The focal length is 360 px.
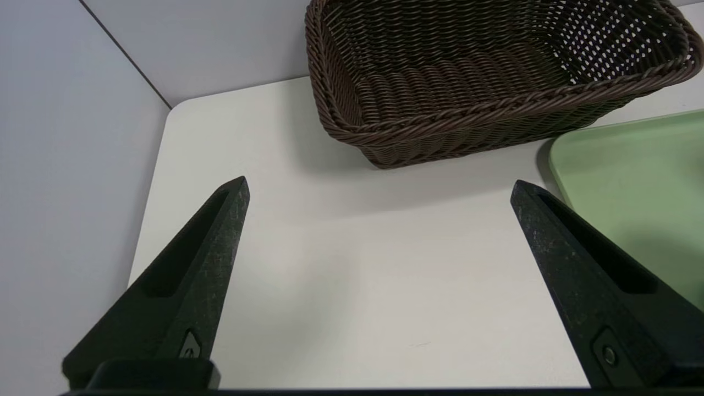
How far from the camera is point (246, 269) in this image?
34.1 cm

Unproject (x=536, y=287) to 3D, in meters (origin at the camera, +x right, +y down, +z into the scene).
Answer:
(0.152, 0.072, 0.290)

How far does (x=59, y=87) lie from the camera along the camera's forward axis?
0.319 meters

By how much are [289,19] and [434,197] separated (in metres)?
0.257

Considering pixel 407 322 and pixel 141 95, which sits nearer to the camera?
pixel 407 322

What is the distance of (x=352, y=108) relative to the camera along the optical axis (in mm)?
377

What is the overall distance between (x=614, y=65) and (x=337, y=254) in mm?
314

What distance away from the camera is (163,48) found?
1.358 feet

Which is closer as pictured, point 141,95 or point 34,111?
point 34,111

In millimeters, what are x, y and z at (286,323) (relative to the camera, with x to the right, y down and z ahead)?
(-57, 108, 308)

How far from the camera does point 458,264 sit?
1.017ft

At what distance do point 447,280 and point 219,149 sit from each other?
0.299 meters

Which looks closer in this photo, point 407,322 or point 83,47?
point 407,322

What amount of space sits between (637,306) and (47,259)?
1.227 feet

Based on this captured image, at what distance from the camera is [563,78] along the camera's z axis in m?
0.380

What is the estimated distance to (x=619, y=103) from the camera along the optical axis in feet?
0.923

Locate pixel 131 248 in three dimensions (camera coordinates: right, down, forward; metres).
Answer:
(-0.239, 0.052, 0.381)

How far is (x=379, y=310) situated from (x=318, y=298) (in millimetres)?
55

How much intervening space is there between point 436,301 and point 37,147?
356mm

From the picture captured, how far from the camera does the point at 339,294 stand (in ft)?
1.028

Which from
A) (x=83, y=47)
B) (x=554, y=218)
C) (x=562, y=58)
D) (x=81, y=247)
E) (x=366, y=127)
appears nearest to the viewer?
(x=554, y=218)

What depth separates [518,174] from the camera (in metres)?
0.345

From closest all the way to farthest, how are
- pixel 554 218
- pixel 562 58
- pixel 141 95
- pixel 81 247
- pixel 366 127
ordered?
pixel 554 218 → pixel 366 127 → pixel 81 247 → pixel 562 58 → pixel 141 95
